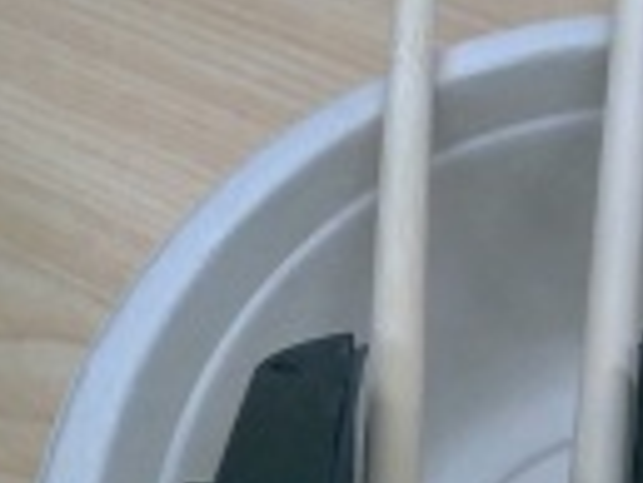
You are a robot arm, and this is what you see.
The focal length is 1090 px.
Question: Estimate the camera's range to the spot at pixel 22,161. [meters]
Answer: about 0.209 m

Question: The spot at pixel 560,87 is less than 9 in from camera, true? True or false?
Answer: true

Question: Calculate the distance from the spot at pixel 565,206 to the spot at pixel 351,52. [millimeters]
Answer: about 71 mm

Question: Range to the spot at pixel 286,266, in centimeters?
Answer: about 12.7 cm

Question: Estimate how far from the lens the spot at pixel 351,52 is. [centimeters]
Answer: about 21.1 cm

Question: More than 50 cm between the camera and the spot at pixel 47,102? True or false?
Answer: false

